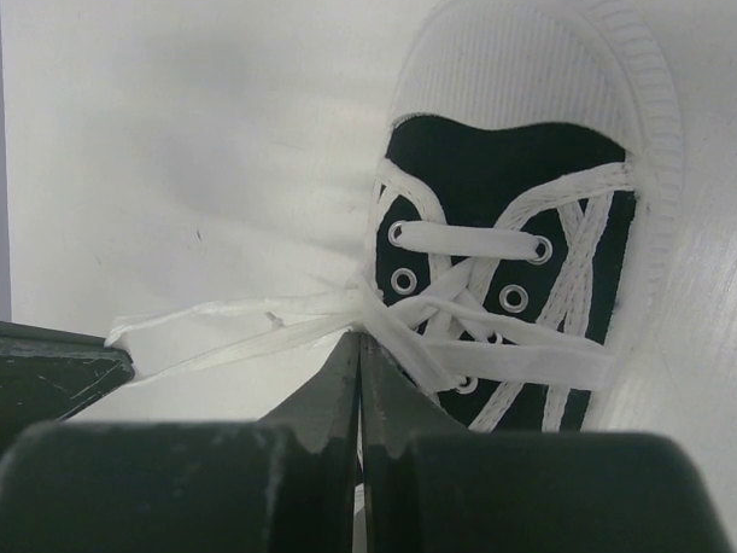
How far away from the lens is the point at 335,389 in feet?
0.312

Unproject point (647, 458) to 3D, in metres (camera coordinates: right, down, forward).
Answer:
(0.019, 0.012, 0.032)

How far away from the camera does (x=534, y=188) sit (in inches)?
5.24

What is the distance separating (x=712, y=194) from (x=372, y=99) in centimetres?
13.3

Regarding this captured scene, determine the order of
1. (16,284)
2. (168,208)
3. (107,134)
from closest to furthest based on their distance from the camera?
1. (168,208)
2. (107,134)
3. (16,284)

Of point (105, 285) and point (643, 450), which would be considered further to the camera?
point (105, 285)

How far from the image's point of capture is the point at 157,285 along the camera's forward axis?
32.0cm

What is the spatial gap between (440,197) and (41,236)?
0.410m

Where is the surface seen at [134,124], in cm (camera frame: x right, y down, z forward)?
(-15.6, -10.1, 31.2)

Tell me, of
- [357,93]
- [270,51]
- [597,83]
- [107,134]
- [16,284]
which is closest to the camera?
[597,83]

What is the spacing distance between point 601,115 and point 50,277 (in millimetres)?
454

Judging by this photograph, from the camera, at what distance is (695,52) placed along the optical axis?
0.473ft

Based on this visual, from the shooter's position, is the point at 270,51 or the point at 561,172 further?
the point at 270,51

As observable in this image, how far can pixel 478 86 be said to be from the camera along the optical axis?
5.64 inches

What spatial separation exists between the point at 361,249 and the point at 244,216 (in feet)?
0.266

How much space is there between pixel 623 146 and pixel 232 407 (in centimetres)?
25.4

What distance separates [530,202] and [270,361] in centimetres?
18.1

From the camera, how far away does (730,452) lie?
151 millimetres

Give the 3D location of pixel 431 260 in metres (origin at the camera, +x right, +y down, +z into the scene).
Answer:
(0.019, -0.005, 0.145)

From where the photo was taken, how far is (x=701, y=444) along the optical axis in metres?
0.155

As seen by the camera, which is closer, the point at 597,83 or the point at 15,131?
the point at 597,83

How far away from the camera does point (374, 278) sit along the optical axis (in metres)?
0.155

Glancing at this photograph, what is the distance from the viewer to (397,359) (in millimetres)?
131
